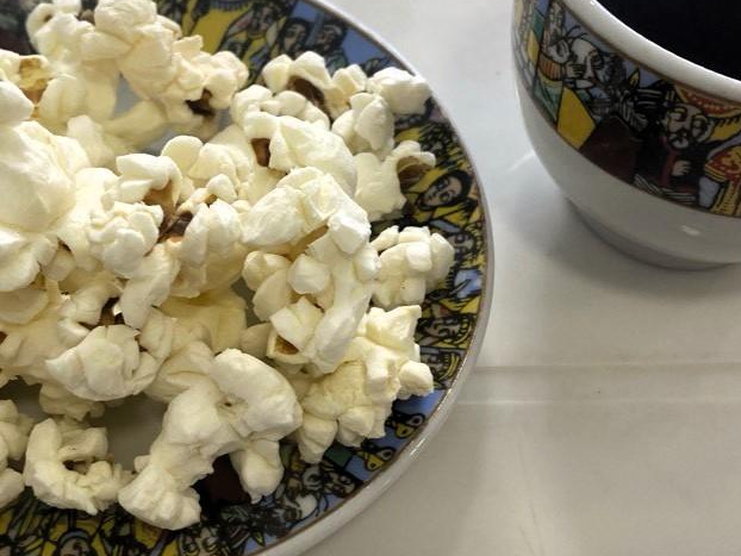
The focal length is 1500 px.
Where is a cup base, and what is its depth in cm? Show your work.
Location: (641, 248)
Endpoints: (570, 201), (724, 266)
Size in the image = sqrt((724 - 570)^2 + (266 - 201)^2) = 167 px
True size ≈ 3.0 cm
Distance from the camera = focal length * true size / size in the image = 1500 * 3.0 / 167 = 26.9 cm
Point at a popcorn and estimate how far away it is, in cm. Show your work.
Location: (211, 433)
Endpoints: (135, 514), (280, 376)
Size in the image = sqrt((280 - 135)^2 + (514 - 376)^2) = 200 px
True size ≈ 3.0 cm
Distance from the camera = focal length * true size / size in the image = 1500 * 3.0 / 200 = 22.5 cm
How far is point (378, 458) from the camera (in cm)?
22.6
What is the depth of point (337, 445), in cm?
23.0
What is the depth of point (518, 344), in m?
0.262
